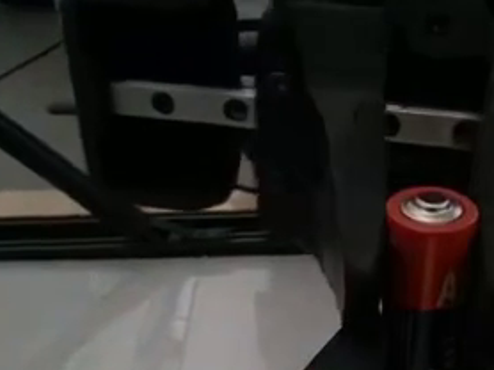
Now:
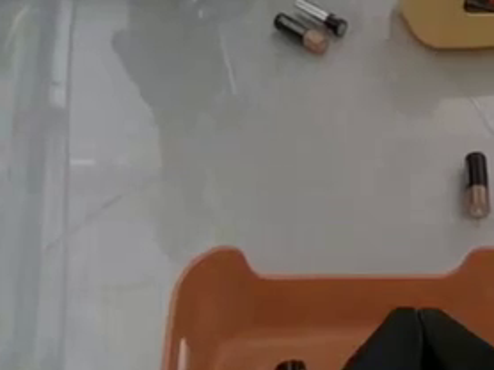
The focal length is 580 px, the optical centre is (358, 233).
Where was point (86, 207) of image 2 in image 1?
out of view
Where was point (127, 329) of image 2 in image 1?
out of view
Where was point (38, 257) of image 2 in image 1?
out of view
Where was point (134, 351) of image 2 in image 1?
out of view
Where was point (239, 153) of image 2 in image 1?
out of view
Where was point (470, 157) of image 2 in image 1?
out of view
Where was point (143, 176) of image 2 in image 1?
out of view
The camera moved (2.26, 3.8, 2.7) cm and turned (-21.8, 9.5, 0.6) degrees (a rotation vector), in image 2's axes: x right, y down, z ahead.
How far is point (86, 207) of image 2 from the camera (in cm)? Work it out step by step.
In image 1: out of view, so can't triangulate
Estimated depth ~ 32.8 cm
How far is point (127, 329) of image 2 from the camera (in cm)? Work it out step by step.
In image 1: out of view, so can't triangulate
Estimated depth ~ 28.1 cm
